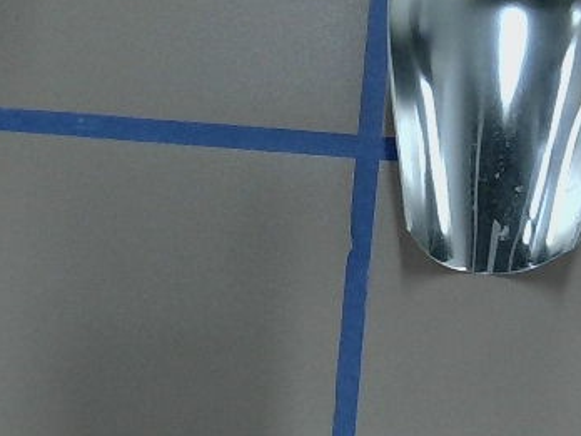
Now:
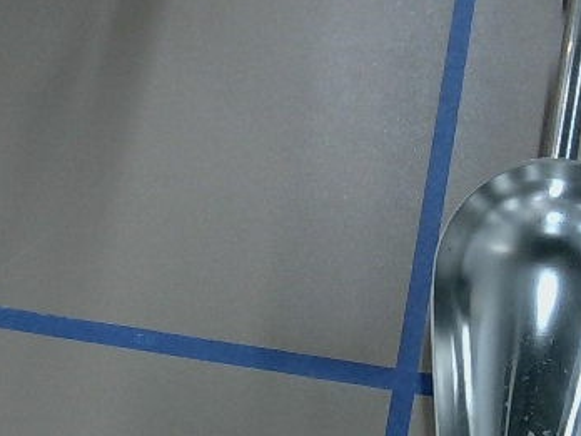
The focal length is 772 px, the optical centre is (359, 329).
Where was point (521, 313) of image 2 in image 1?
[487, 61]
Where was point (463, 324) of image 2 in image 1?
[424, 79]
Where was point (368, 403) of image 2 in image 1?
[331, 173]
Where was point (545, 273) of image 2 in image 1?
[511, 12]
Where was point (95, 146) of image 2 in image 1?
out of view
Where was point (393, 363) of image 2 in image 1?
[354, 129]
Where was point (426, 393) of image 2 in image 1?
[391, 158]
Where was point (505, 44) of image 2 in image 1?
out of view
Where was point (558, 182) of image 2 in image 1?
out of view
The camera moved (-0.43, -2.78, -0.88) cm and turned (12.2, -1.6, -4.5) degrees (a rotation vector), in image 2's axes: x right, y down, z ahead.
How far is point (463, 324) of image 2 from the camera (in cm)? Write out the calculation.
Match in image 1: (424, 79)
Lens distortion: small
Corrected for the turn = (424, 79) rotated by (-12.2, 1.6, 4.5) degrees = (455, 257)
Disparity in y = 257 − 324 = -67 px
Pixels from centre = 257 − 329 = -72 px
Depth = (focal length × move down − pixels from centre × move ahead) / disparity = (772 × (-2.78) − (-72) × (-0.88)) / (-67) = (-2146.16 − 63.36) / (-67) = -2209.52 / (-67) = 33.0 cm
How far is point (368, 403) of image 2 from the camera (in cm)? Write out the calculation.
Match in image 1: (331, 173)
Lens distortion: small
Corrected for the turn = (331, 173) rotated by (-12.2, 1.6, 4.5) degrees = (359, 339)
Disparity in y = 339 − 403 = -64 px
Pixels from centre = 339 − 329 = 10 px
Depth = (focal length × move down − pixels from centre × move ahead) / disparity = (772 × (-2.78) − 10 × (-0.88)) / (-64) = (-2146.16 − (-8.8)) / (-64) = -2137.36 / (-64) = 33.4 cm
